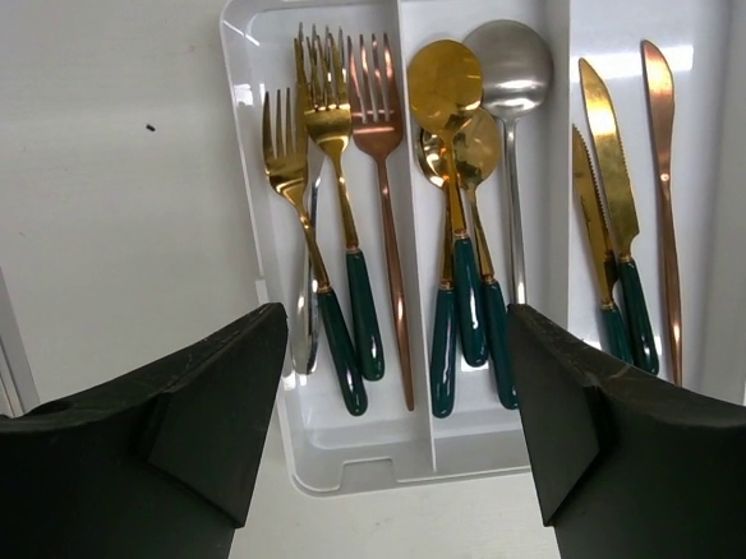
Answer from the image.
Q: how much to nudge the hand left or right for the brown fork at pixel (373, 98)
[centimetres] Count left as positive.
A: 1.4
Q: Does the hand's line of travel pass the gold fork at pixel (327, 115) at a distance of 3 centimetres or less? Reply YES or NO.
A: NO.
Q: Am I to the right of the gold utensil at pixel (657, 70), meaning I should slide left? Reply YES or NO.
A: NO.
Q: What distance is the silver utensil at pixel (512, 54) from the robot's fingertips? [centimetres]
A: 16.9
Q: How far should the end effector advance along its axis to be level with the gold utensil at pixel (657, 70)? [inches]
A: 6.6
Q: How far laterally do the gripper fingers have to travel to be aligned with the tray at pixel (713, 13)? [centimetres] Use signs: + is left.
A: -16.7
